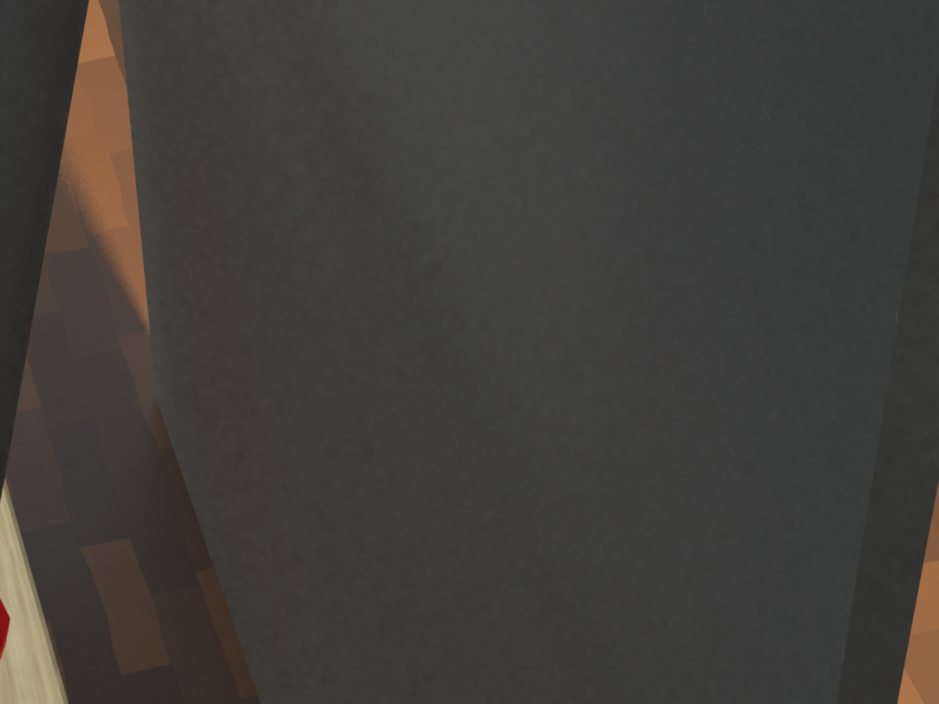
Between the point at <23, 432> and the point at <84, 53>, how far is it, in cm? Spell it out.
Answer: Forty-seven centimetres.
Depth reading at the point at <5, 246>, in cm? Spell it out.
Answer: Seventy-one centimetres.
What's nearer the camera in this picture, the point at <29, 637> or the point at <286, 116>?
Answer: The point at <29, 637>.
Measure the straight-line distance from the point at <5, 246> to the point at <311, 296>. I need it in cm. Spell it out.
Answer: Seventy-seven centimetres.
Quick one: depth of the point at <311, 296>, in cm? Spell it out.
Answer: One hundred forty-eight centimetres.
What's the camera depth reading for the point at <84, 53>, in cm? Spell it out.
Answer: Two hundred fifty-three centimetres.
